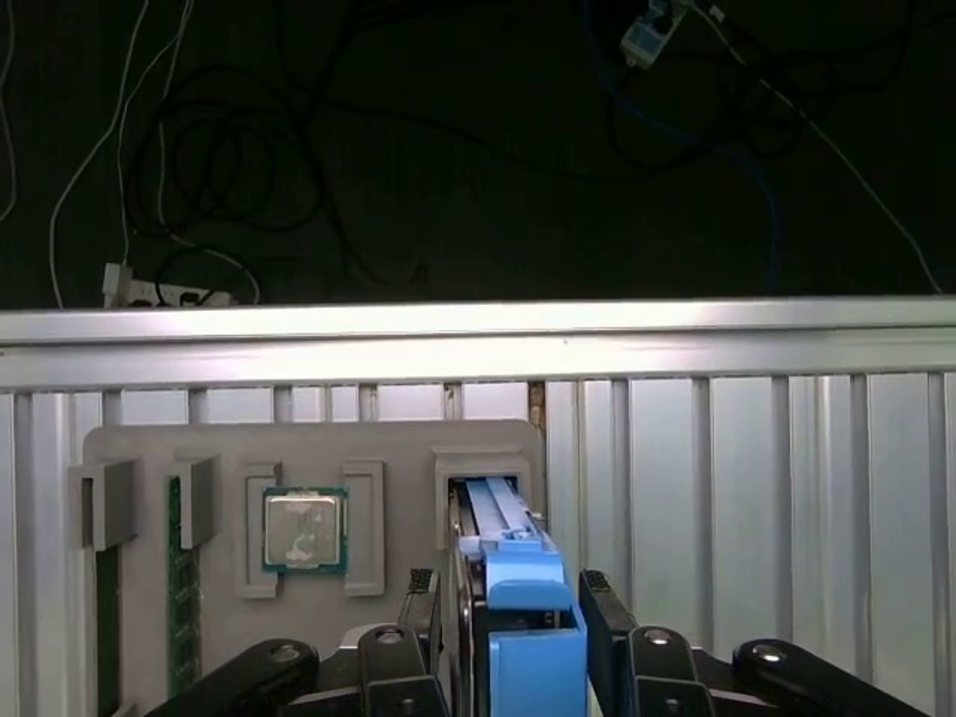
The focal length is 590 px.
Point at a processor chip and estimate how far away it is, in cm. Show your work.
Pixel: (306, 529)
Edges: (262, 530), (347, 530)
Apparent size = 347 - 262 = 85 px
True size ≈ 3.7 cm
Depth = focal length * true size / apparent size = 590 * 3.7 / 85 = 25.7 cm
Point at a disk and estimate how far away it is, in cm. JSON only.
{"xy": [493, 516], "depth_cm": 17.8}
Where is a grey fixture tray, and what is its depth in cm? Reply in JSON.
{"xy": [151, 450], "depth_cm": 26.5}
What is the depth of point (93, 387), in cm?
27.3
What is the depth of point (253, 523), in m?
0.258
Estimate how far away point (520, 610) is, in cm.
12.3
